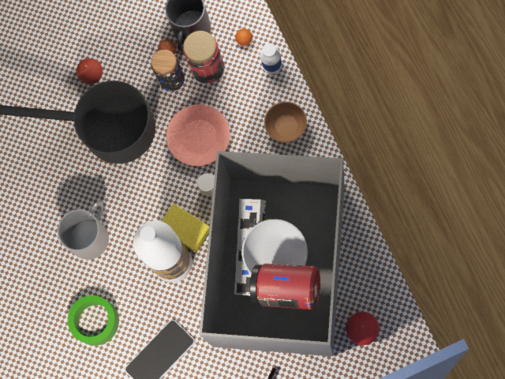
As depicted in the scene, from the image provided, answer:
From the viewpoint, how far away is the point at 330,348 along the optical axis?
7.555ft

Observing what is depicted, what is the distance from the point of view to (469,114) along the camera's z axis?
3.404m

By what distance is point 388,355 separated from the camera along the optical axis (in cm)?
244.1

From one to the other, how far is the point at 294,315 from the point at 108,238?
1.479ft

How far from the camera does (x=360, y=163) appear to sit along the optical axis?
133.74 inches

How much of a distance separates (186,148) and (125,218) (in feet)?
0.692

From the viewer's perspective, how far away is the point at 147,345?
2.485 m

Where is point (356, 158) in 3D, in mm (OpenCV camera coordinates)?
(309, -93, 3402)

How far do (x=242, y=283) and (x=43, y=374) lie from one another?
489mm

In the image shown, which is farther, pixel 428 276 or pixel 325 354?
pixel 428 276

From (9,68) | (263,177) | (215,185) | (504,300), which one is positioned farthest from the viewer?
(504,300)

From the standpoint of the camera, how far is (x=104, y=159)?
2.586m

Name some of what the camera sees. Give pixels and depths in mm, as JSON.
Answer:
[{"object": "cylinder", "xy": [206, 184], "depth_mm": 2526}]

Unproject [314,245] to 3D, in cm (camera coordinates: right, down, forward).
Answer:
(13.6, 12.4, 251.1)

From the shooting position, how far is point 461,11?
3.485 m

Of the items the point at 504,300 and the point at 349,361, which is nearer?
the point at 349,361

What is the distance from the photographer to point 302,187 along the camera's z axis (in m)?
2.545

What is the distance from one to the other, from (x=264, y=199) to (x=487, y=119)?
1.104 m
